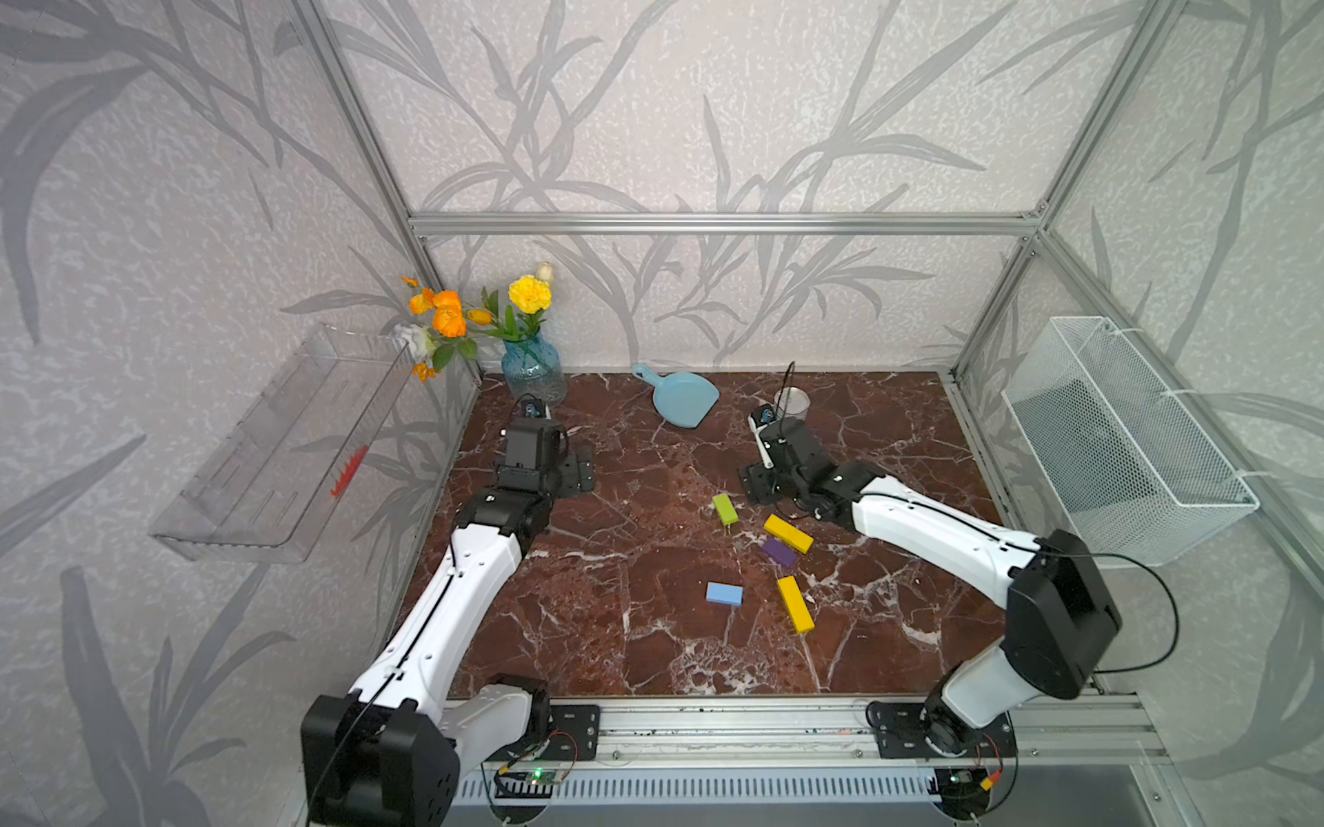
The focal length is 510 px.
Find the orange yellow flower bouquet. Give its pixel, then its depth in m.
(454, 329), 0.808 m
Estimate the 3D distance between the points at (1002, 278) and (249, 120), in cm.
128.2
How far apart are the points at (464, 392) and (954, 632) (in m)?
1.15
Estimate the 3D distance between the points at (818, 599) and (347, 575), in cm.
78.6
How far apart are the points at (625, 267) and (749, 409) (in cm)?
41.3
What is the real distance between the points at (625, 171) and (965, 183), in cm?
62.0
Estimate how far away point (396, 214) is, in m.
0.92
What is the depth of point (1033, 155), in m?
0.88
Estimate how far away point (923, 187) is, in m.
0.94
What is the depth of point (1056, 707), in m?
0.79
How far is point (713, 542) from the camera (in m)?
0.95
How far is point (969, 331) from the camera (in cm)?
118.9
